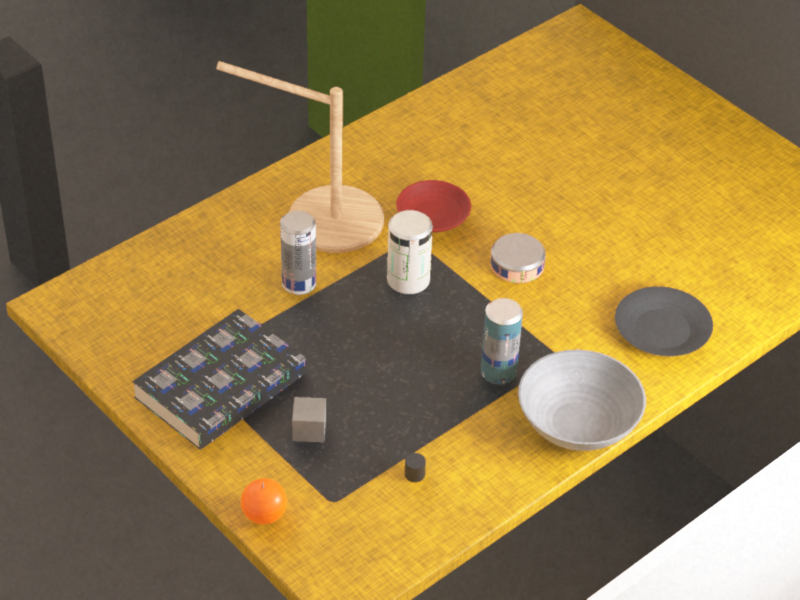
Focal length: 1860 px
the can seen at <501, 341> z-depth (m): 2.7
the plate seen at <664, 321> camera distance (m): 2.8
est. distance the plate seen at <664, 321> to the spot at pixel <654, 446> (m): 1.0
est. distance the bowl seen at <436, 203> to the can seen at <501, 341> (m): 0.4
the bowl seen at <436, 203> distance from viewpoint (m): 3.0
the spot at pixel <211, 287> z-depth (m): 2.9
the spot at pixel <58, 358> depth from viewpoint (m): 2.8
est. distance the spot at pixel <446, 34> to the spot at pixel <662, 366> (m): 2.2
